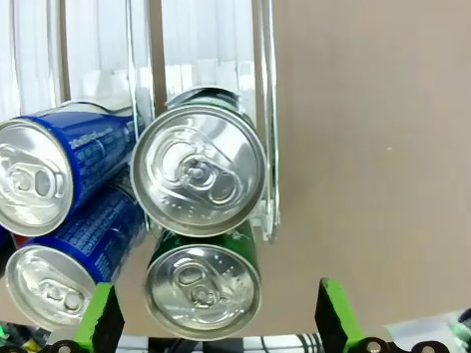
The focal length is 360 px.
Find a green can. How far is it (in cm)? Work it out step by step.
Location: (203, 284)
Edges: (145, 291), (259, 277)
Size in the image = √((259 − 145)² + (291 − 277)²) = 115 px
True size ≈ 5.0 cm
Distance from the camera = focal length × true size ÷ size in the image = 360 × 5.0 ÷ 115 = 15.7 cm
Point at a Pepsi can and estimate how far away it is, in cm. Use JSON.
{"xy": [43, 163], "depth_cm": 13.5}
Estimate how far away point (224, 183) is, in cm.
13.5
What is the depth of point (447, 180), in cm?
28.2
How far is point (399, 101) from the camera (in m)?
0.263
